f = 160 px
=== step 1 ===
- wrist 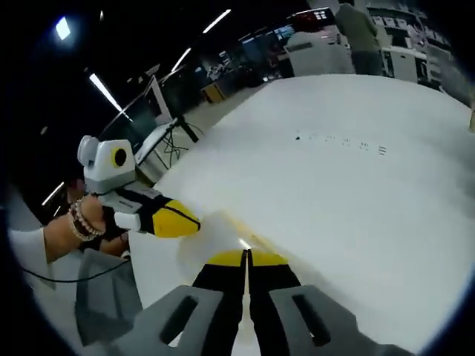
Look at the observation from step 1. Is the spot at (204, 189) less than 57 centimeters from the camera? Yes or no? Yes.
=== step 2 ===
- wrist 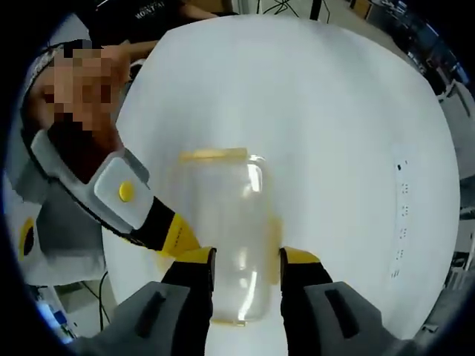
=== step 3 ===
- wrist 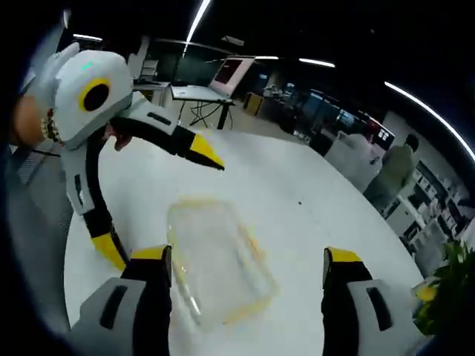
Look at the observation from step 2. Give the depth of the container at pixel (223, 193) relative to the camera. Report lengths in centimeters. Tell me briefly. About 20.6 centimeters from the camera.
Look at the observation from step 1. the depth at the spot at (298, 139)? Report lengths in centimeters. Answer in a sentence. The camera is 36.3 centimeters from the spot at (298, 139).
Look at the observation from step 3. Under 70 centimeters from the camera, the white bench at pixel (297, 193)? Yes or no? Yes.
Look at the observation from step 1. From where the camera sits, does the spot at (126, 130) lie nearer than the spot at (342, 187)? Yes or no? No.
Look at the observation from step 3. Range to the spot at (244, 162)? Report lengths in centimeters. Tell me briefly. Roughly 54.0 centimeters.
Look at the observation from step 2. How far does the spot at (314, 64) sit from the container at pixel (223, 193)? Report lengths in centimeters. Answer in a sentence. It comes to 30.0 centimeters.
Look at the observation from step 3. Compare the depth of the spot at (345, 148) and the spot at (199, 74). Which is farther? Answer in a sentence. The spot at (199, 74) is the farther one.
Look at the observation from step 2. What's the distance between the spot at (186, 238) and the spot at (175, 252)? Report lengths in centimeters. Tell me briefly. Roughly 1.3 centimeters in a straight line.
